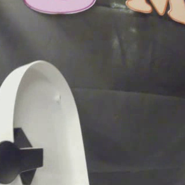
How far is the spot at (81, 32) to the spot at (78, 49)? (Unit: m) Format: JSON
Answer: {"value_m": 0.076}
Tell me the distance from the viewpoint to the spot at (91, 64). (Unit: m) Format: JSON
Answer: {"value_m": 0.672}
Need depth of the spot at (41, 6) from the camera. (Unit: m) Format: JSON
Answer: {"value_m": 0.606}
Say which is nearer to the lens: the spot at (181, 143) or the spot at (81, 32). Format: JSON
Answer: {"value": "spot at (81, 32)"}
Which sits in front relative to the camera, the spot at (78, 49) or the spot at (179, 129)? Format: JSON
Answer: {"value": "spot at (78, 49)"}
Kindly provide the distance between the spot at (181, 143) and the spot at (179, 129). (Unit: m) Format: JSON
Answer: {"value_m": 0.080}
